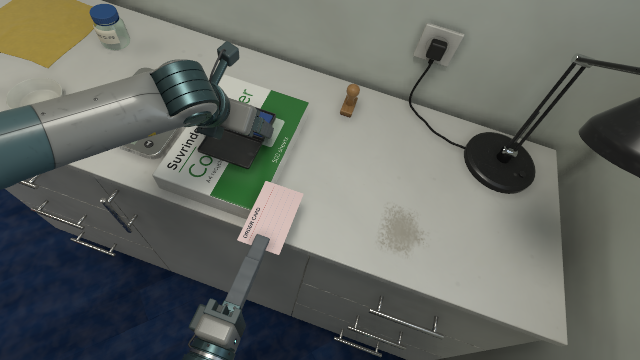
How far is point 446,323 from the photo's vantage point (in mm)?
799

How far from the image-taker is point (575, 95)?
772 millimetres

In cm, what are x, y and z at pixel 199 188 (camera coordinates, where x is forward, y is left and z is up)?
(65.3, 22.5, -1.6)

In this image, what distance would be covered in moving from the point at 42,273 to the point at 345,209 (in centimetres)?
131.7

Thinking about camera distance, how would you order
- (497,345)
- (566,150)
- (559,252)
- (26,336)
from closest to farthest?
(559,252), (497,345), (566,150), (26,336)

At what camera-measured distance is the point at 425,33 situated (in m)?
0.756

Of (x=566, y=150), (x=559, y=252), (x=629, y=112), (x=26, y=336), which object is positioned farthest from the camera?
(x=26, y=336)

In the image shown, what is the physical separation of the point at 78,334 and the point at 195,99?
127.7cm

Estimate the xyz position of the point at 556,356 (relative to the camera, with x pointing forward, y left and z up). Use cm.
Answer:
(76.7, -52.0, -38.8)

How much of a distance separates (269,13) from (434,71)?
42.2cm

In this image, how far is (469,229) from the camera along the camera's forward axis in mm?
740

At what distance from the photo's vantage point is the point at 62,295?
4.320ft

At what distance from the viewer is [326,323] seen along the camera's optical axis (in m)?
1.216

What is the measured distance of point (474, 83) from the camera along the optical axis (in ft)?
2.713

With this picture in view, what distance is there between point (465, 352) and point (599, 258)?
416 millimetres

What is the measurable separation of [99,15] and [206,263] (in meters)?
0.703

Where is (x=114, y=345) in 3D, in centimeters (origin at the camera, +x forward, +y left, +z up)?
(125.5, 73.8, -59.4)

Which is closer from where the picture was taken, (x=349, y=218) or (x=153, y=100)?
(x=153, y=100)

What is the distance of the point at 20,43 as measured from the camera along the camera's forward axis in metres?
0.849

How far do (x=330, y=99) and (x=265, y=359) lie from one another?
38.80 inches

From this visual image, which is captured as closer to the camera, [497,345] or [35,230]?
[497,345]

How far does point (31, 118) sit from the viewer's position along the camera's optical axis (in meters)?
0.366
